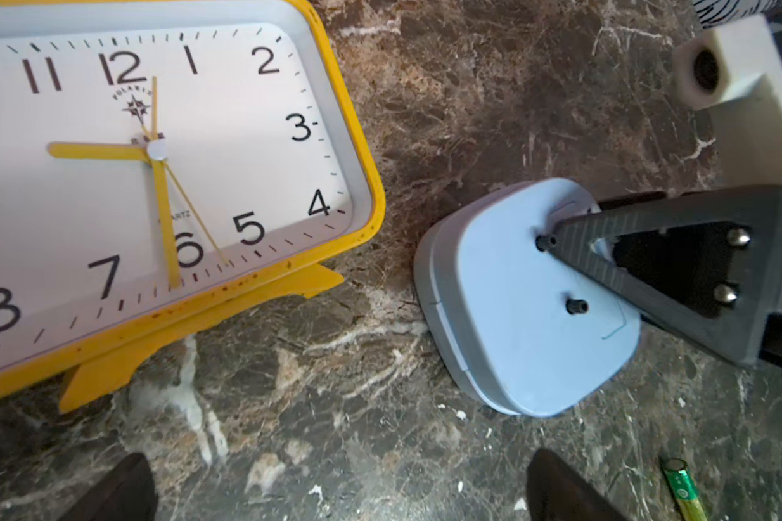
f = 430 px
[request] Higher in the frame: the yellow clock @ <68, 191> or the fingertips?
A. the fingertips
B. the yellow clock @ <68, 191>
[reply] B
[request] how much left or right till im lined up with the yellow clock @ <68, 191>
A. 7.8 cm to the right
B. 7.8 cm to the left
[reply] B
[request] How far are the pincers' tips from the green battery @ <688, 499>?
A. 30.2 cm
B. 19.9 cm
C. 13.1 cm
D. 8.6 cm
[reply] A
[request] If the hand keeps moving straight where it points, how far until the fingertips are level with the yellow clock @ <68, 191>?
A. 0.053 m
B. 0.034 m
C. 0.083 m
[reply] A
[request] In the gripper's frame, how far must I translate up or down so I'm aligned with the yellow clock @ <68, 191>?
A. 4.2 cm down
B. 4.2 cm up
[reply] B
